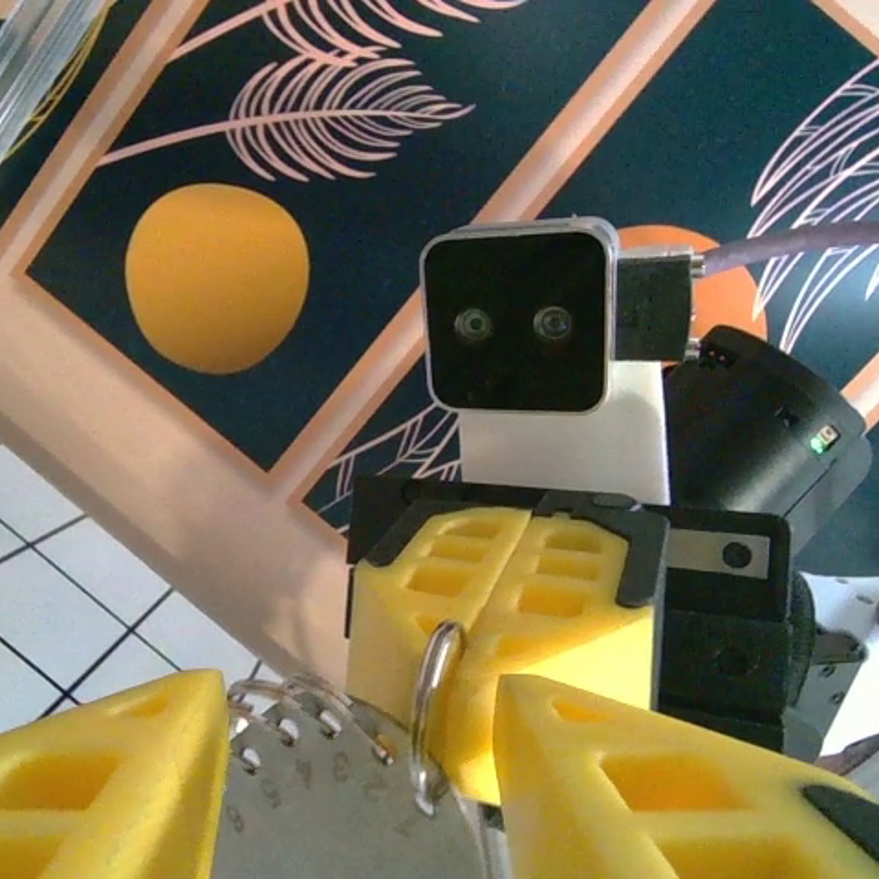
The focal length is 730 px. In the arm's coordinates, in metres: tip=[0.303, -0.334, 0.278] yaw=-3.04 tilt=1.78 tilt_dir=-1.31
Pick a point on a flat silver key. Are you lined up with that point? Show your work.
Flat silver key: pixel (317, 806)
Going straight down, the gripper lands at: (295, 782)
Offset right in the picture ≈ 0.005 m
Offset up in the picture ≈ 0.000 m
Picture right, in the arm's axes = (cos(yaw), sin(yaw)) = (cos(-3.04), sin(-3.04)) = (-0.995, -0.101)
Picture up, in the arm's axes = (-sin(yaw), cos(yaw)) = (0.101, -0.995)
Move = offset right × picture right + offset up × picture up = 0.005 × (-0.995, -0.101) + 0.000 × (0.101, -0.995) = (-0.005, -0.001) m
Goal = tip + move = (0.303, -0.334) + (-0.005, -0.001) = (0.298, -0.335) m
Length of the move = √((-0.005)² + (-0.001)²) = 0.005 m
Lined up (within 0.02 m)? 0.005 < 0.02, so yes
